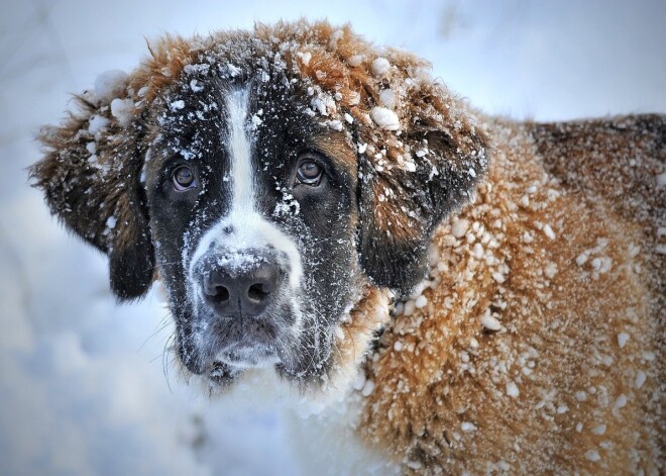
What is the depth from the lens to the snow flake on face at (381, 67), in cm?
221.7
